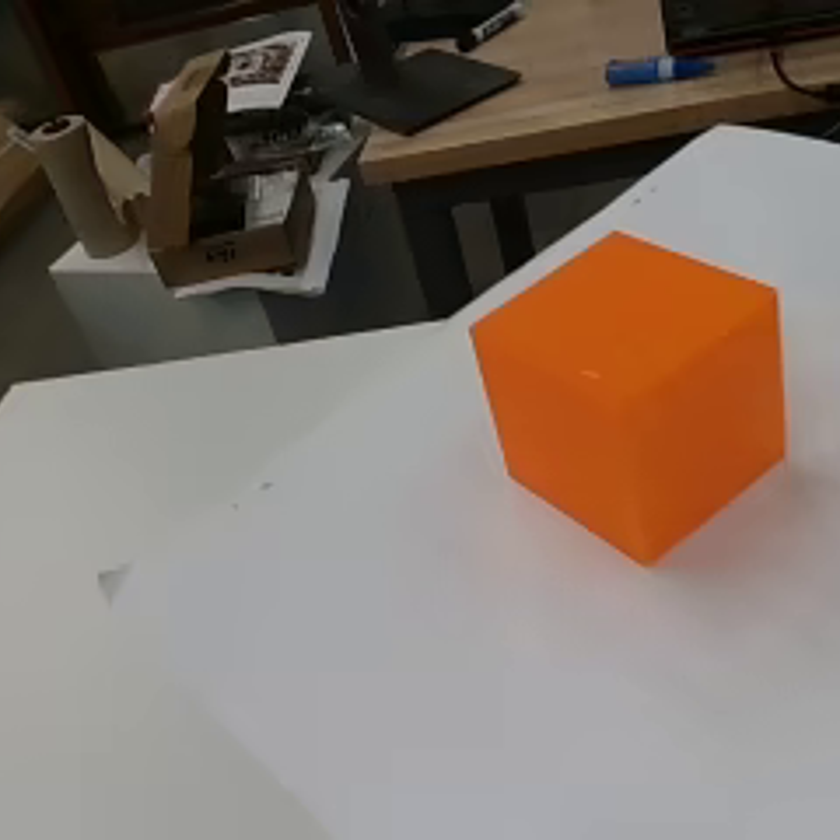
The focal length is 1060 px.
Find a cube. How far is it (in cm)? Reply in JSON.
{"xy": [631, 372], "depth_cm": 22.5}
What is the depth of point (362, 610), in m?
0.261
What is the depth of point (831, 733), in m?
0.208
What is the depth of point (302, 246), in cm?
151.6
